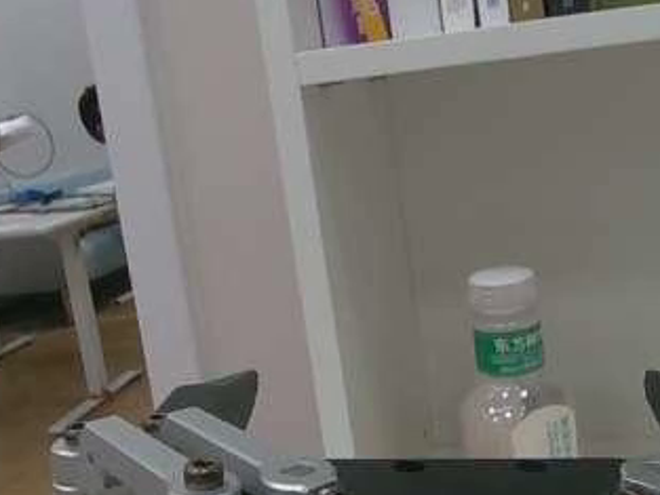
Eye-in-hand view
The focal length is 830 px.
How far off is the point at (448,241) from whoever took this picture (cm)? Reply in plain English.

The distance from the camera to the point at (448,241) is 69.7 centimetres.

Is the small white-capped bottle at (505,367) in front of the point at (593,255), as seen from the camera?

Yes

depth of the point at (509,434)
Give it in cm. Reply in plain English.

The point at (509,434) sits 47.4 centimetres from the camera.

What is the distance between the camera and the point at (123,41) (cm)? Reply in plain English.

The point at (123,41) lies at roughly 73.6 centimetres from the camera.

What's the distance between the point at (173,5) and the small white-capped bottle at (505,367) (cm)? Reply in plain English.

Taking depth into account, the point at (173,5) and the small white-capped bottle at (505,367) are 44.4 centimetres apart.

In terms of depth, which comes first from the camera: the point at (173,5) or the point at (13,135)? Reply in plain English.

Comparing the point at (173,5) and the point at (13,135), the smaller distance from the camera belongs to the point at (173,5).

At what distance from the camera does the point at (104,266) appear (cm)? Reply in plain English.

From the lens, the point at (104,266) is about 445.1 centimetres away.

